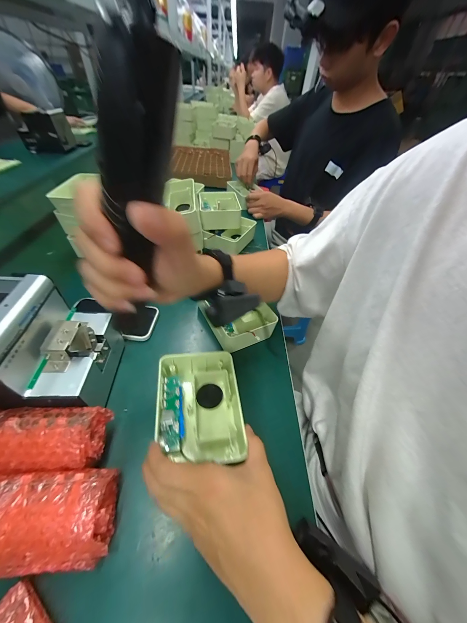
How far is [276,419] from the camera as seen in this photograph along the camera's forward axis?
14.47 inches

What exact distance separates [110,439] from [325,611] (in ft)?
0.860

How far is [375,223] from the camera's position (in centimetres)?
22.9

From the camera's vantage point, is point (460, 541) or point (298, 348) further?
point (298, 348)

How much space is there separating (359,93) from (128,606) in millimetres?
1084

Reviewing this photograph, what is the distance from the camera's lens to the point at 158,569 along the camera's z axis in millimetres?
221

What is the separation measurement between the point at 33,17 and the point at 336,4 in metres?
1.047

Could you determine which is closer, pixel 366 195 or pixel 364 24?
pixel 366 195

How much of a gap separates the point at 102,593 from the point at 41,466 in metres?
0.128

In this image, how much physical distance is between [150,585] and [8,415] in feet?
0.716

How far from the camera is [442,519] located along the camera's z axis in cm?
19.2

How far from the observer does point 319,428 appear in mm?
344

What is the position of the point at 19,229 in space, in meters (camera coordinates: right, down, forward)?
(-0.690, -0.265, 0.726)

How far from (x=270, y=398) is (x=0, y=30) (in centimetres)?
243.3

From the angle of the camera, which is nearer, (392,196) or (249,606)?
(249,606)

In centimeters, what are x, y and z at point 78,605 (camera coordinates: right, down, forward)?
(-13.9, 26.3, 20.2)

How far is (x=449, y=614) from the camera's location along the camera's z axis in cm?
19.6

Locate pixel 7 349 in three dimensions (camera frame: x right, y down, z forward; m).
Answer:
(-0.219, 0.037, 0.218)

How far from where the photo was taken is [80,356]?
0.900 ft

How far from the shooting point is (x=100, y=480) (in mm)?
222

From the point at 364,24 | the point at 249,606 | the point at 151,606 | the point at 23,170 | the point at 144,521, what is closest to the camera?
the point at 249,606

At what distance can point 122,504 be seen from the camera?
253 millimetres

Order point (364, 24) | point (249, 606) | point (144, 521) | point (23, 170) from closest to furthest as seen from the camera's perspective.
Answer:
point (249, 606) → point (144, 521) → point (364, 24) → point (23, 170)
